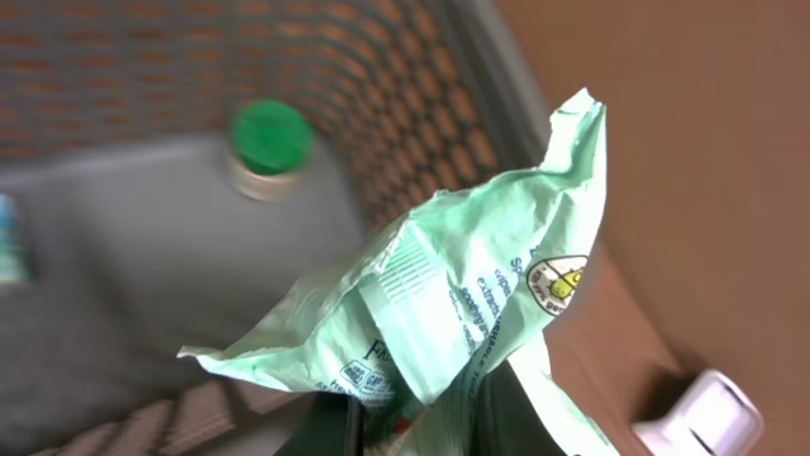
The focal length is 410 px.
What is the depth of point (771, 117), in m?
0.435
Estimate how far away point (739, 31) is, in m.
0.428
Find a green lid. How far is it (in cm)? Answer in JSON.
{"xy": [271, 128], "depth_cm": 36.2}
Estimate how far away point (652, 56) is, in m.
0.503
